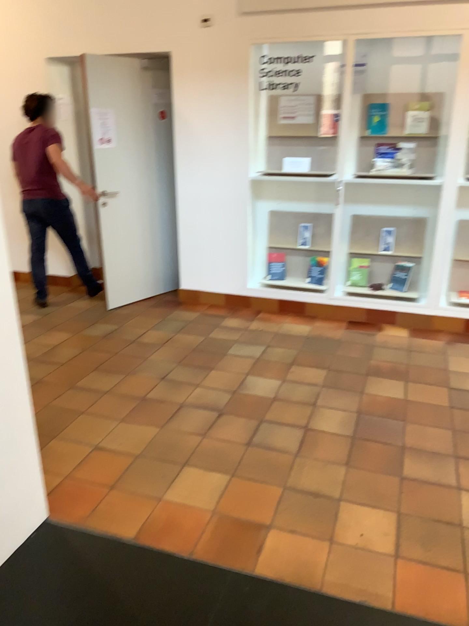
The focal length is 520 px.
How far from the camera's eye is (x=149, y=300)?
473cm

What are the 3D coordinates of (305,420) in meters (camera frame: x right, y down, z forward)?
(0.40, 0.63, 2.87)

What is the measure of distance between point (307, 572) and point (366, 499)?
1.63 feet

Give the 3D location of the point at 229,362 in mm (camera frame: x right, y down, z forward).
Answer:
(-27, 382, 3559)

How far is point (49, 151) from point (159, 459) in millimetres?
2996

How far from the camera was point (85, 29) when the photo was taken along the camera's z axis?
14.1ft

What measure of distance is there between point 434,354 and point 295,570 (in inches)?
89.4

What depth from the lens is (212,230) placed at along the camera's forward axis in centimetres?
458

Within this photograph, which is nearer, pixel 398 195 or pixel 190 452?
pixel 190 452

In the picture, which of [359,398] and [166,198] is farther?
[166,198]

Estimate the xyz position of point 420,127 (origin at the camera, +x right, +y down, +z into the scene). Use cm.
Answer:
(146, -140, 406)

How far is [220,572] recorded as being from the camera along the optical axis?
6.27ft

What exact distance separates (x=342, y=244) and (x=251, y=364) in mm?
1451

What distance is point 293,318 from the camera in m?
4.30

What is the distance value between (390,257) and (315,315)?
85 cm

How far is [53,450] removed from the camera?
2.59 metres

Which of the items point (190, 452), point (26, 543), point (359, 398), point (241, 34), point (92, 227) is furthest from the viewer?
point (92, 227)

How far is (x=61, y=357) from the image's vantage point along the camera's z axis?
362cm

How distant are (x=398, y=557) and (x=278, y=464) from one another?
2.28ft

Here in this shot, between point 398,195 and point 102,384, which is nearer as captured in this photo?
point 102,384

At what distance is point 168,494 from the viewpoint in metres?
2.30

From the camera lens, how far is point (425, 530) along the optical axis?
2.10 m

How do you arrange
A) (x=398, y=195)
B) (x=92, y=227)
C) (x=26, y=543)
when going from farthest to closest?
(x=92, y=227)
(x=398, y=195)
(x=26, y=543)
